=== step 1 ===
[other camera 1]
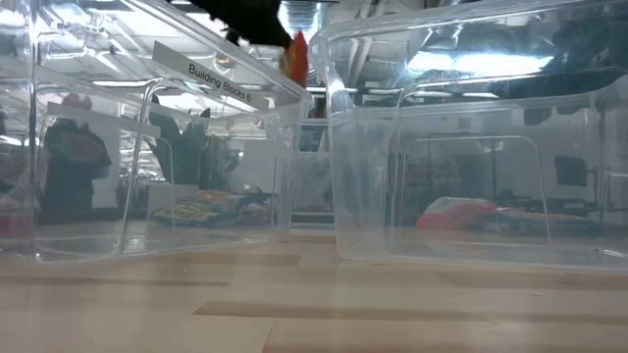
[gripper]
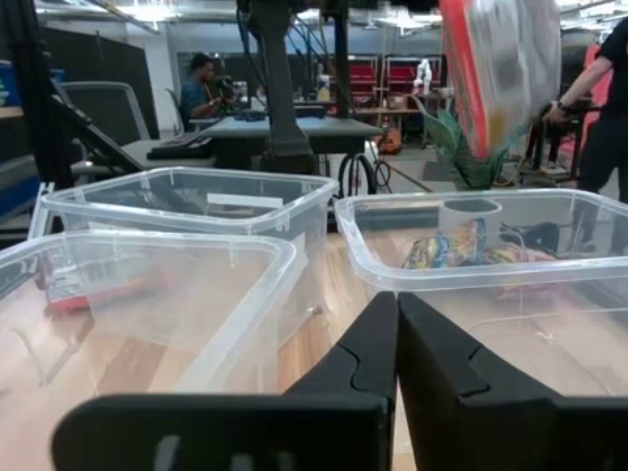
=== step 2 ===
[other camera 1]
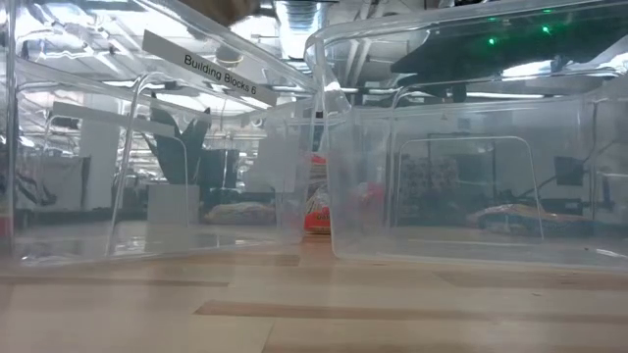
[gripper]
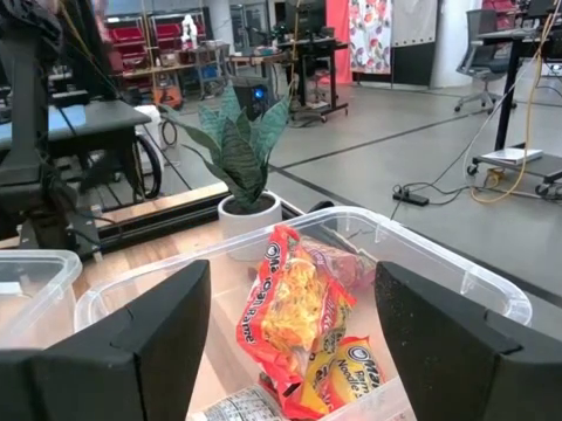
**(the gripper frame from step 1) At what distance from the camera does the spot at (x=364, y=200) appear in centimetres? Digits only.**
38.4

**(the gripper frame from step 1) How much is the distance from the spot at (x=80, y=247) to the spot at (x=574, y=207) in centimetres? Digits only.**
46.2

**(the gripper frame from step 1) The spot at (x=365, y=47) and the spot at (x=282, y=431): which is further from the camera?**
spot at (x=365, y=47)

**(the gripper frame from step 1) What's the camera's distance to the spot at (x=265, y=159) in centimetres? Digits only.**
72.0

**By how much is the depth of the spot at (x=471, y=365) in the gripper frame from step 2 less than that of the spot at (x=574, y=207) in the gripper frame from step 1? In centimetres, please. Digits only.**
32.8

